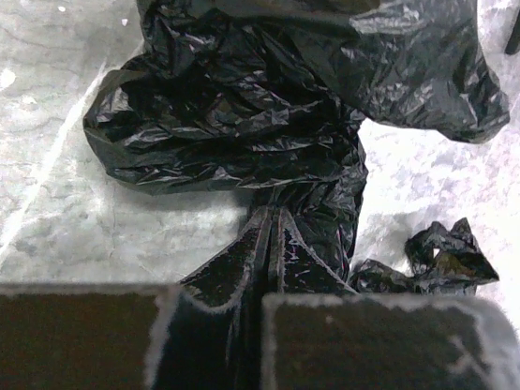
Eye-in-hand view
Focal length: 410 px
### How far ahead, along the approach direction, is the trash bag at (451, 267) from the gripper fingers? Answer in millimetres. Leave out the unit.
44

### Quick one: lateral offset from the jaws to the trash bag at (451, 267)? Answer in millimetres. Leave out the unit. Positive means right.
117

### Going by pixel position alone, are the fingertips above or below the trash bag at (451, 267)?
above

